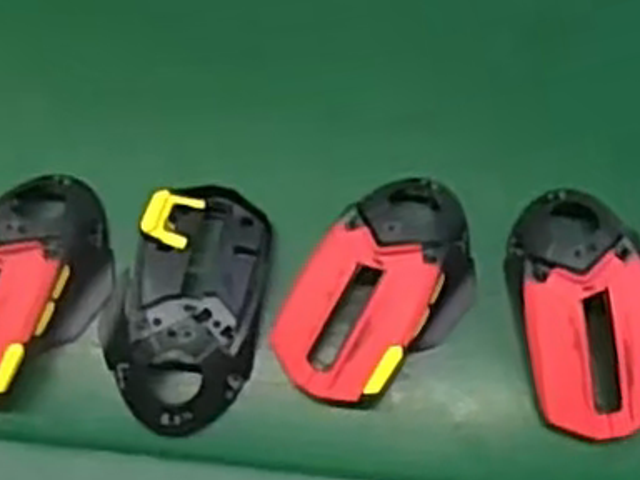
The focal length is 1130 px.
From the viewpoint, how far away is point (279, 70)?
2.013 feet

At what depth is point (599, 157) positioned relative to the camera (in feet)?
1.948

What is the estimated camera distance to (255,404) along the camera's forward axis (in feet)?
1.790

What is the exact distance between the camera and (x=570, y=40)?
0.610 metres

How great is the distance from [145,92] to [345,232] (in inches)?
5.67

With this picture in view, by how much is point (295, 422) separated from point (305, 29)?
21.7 centimetres

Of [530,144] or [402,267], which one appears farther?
[530,144]

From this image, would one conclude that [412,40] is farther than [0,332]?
Yes

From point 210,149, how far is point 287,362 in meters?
0.128

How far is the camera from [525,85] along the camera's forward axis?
2.005 ft

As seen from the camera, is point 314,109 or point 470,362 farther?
point 314,109

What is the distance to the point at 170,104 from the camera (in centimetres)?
59.9

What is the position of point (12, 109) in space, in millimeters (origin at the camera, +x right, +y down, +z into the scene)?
(-162, -69, 591)

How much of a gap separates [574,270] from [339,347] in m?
0.114

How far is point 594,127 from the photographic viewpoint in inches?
23.59

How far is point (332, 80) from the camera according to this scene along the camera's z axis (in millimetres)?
616

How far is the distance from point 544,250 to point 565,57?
134mm

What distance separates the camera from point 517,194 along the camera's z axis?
23.54 inches

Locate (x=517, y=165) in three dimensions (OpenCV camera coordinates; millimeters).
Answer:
(105, -39, 601)

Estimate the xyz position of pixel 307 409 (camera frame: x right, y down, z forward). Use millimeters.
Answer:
(-6, 81, 543)

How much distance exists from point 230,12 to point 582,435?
29.0 cm
